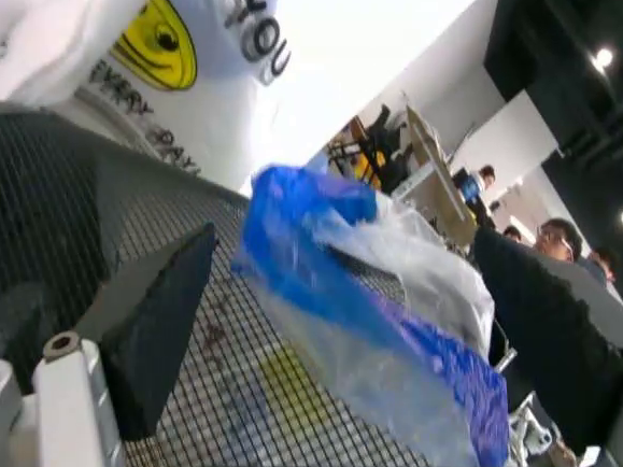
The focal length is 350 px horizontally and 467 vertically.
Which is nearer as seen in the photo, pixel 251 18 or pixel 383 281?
pixel 383 281

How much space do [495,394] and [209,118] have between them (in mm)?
341

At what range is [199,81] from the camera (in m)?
0.368

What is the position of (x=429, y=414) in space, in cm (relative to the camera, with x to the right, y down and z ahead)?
(4.9, 5.6, 14.2)

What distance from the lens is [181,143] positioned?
396 mm

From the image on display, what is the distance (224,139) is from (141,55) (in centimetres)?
10.2

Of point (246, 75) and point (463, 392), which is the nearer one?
point (463, 392)

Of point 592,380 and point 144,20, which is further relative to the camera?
point 144,20

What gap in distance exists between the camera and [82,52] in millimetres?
229

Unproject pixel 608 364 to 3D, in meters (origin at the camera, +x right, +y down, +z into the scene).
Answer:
(0.065, 0.021, 0.075)

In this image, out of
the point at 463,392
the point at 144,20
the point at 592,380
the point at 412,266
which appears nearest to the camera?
the point at 592,380

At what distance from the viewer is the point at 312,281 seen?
0.496 ft

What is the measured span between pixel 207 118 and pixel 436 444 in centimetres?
33.7

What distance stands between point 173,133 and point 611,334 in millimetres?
395

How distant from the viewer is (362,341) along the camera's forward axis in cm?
14.7

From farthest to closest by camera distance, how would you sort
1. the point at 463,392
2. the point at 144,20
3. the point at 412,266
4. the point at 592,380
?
the point at 144,20 > the point at 412,266 > the point at 463,392 > the point at 592,380

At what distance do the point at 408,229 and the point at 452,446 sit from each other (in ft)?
0.289

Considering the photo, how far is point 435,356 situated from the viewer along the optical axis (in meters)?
0.137

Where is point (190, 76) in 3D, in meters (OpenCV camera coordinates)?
(-0.125, -0.122, 0.364)

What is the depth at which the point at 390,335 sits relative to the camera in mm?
142

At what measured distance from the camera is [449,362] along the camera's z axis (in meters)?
0.138

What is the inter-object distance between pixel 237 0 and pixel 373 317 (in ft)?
0.960

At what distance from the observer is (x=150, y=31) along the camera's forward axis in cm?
33.7
